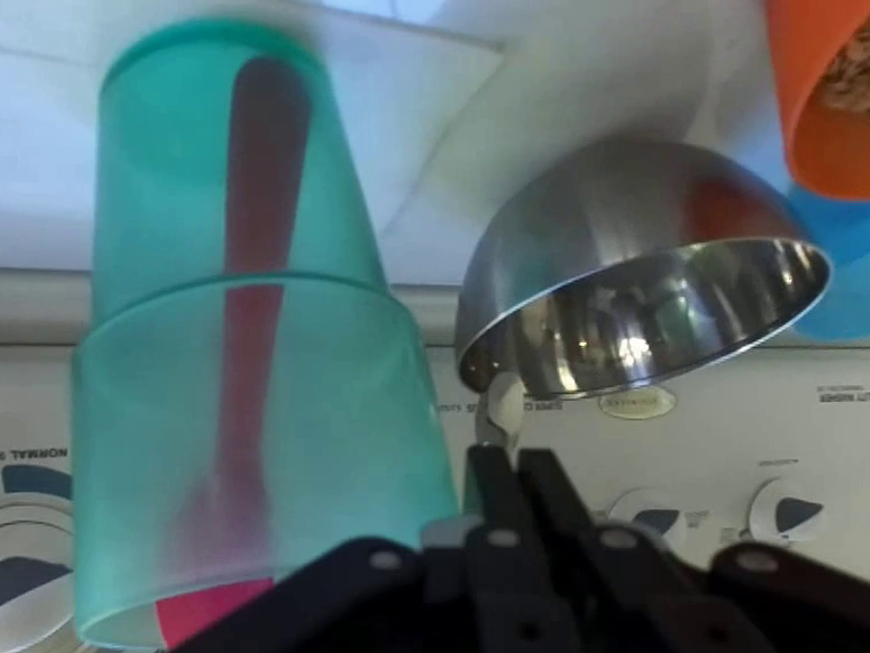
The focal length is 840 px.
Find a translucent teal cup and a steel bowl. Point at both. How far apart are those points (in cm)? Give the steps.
Translucent teal cup: pixel (260, 446), depth: about 15.9 cm
Steel bowl: pixel (620, 241), depth: about 23.3 cm
Offset in the image plane: about 10.7 cm
Depth offset = 23.3 - 15.9 = 7.4 cm
Total distance = sqrt(offset in the image plane^2 + depth offset^2) = sqrt(10.7^2 + 7.4^2) = 13.0 cm
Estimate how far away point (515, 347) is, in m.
0.296
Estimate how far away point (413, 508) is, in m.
0.169
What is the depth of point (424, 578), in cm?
12.2
